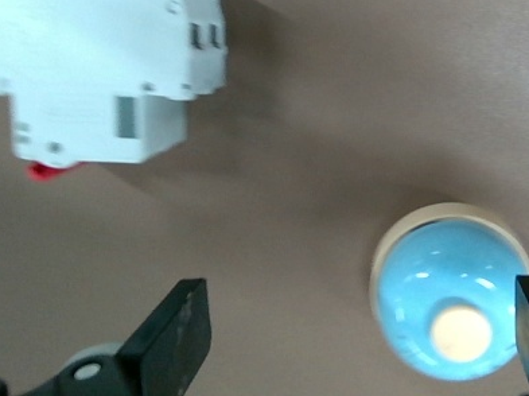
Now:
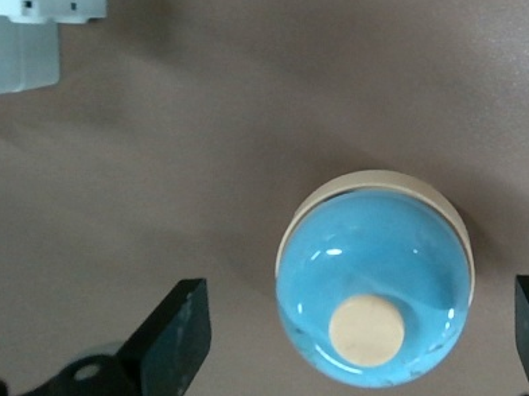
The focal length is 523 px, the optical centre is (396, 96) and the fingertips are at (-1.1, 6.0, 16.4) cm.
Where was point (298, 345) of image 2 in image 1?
[399, 348]
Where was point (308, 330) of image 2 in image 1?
[410, 336]
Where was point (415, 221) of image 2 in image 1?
[484, 243]
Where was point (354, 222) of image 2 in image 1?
[437, 248]
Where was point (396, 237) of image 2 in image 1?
[471, 258]
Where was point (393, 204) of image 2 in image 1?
[465, 230]
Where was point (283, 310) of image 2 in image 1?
[384, 322]
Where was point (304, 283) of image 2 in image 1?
[403, 300]
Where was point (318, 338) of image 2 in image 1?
[419, 342]
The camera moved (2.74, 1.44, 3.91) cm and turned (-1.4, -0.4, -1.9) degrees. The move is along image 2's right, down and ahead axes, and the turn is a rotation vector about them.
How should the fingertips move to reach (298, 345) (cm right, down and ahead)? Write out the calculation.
Match in image 1: (399, 348)
Lens distortion: small
Corrected for the turn = (399, 348) rotated by (1.4, 0.4, 1.9) degrees = (395, 332)
Disparity in x = 395 - 298 = 97 px
Pixels from centre = 395 - 396 = -1 px
Depth = (focal length * move right - pixels from centre * move ahead) / disparity = (523 * 2.74 - (-1) * 3.91) / 97 = (1433.02 - (-3.91)) / 97 = 1436.93 / 97 = 14.8 cm
Right of the camera = (x - centre x) * depth / focal length = (298 - 396) * 14.8 / 523 = -2.8 cm
Down from the camera = (y - centre y) * depth / focal length = (345 - 96) * 14.8 / 523 = 7.0 cm
Offset = (right, down, depth) - fingertips = (-2.8, 7.0, 14.8) - (-1.1, 6.0, 16.4) = (-1.7, 1.0, -1.6) cm
Between the fingers? yes
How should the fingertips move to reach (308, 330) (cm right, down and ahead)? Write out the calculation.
Match in image 1: (410, 336)
Lens distortion: small
Corrected for the turn = (410, 336) rotated by (1.4, 0.4, 1.9) degrees = (406, 321)
Disparity in x = 406 - 308 = 98 px
Pixels from centre = 406 - 396 = 10 px
Depth = (focal length * move right - pixels from centre * move ahead) / disparity = (523 * 2.74 - 10 * 3.91) / 98 = (1433.02 - 39.1) / 98 = 1393.92 / 98 = 14.2 cm
Right of the camera = (x - centre x) * depth / focal length = (308 - 396) * 14.2 / 523 = -2.4 cm
Down from the camera = (y - centre y) * depth / focal length = (330 - 96) * 14.2 / 523 = 6.4 cm
Offset = (right, down, depth) - fingertips = (-2.4, 6.4, 14.2) - (-1.1, 6.0, 16.4) = (-1.3, 0.4, -2.2) cm
Between the fingers? yes
